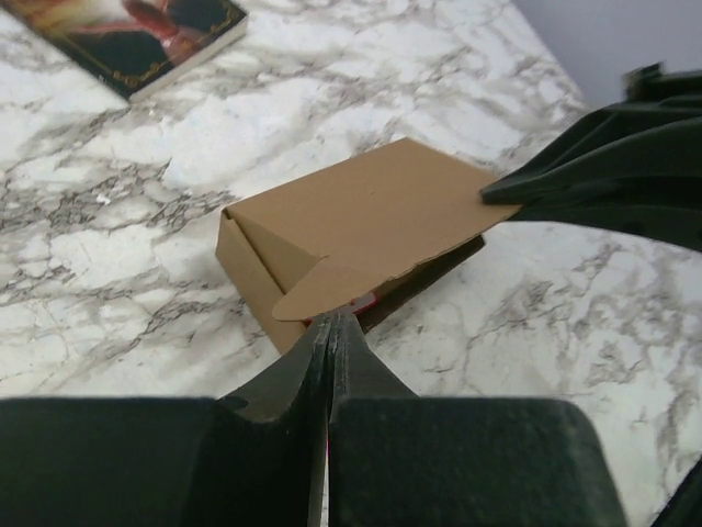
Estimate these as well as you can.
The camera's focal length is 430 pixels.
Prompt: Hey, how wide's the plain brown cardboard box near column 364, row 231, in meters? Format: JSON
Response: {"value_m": 0.113}

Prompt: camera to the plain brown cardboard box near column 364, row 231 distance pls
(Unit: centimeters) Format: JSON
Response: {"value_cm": 22.9}

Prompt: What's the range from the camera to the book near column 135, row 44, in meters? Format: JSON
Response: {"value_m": 0.340}

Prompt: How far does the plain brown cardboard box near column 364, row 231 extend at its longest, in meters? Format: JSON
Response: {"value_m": 0.165}

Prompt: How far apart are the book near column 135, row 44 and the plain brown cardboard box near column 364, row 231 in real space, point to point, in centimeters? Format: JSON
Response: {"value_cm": 26.5}

